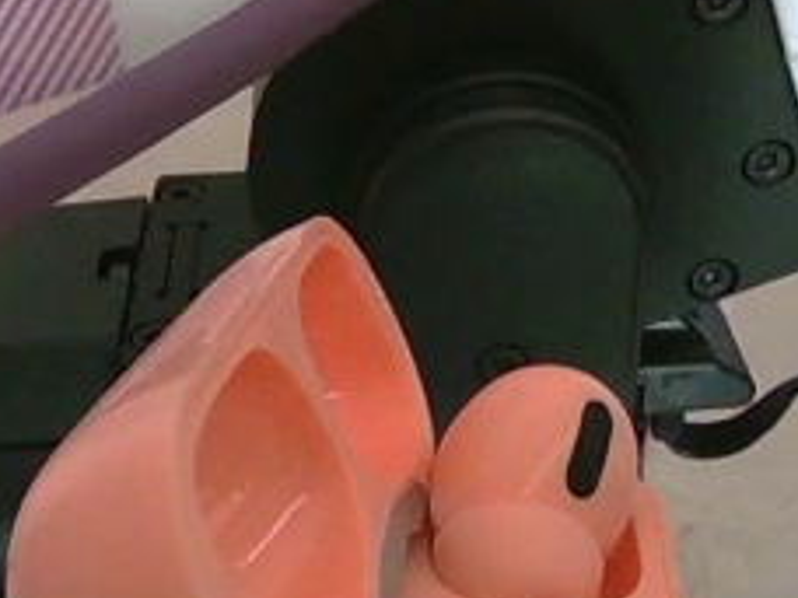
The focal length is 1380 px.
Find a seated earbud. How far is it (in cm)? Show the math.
Pixel: (537, 466)
Edge pixels: (432, 489), (631, 489)
Apparent span = 631 - 432 = 199 px
Actual span ≈ 1.5 cm
Distance = focal length × actual span / apparent span = 1380 × 1.5 / 199 = 10.4 cm
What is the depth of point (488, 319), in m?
0.154
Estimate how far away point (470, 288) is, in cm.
15.1
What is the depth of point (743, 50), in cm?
15.4
